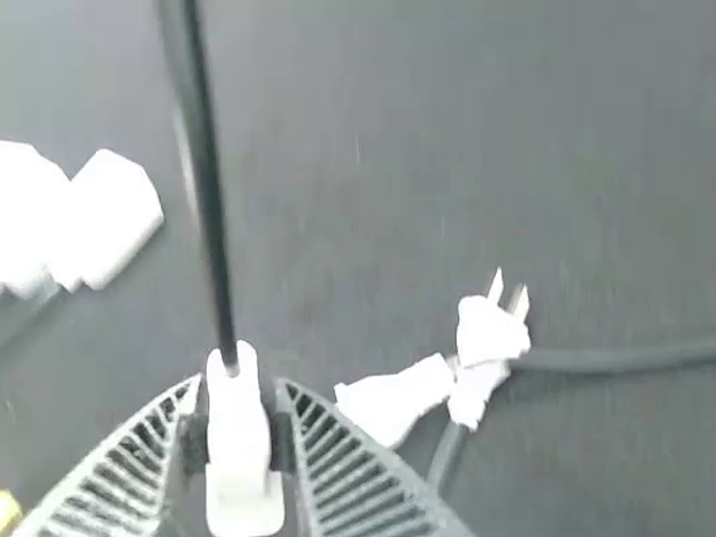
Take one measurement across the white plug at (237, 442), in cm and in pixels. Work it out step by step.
Physical span: about 1.2 cm
Endpoints: (207, 442), (270, 442)
Apparent span = 270 - 207 = 63 px
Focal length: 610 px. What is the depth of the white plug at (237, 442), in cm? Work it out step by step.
Distance = focal length * physical span / apparent span = 610 * 1.2 / 63 = 11.6 cm
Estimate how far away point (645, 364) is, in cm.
21.1
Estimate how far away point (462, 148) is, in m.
0.28
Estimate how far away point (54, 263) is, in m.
0.28
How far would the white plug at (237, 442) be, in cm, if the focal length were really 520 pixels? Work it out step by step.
Distance = focal length * physical span / apparent span = 520 * 1.2 / 63 = 9.9 cm
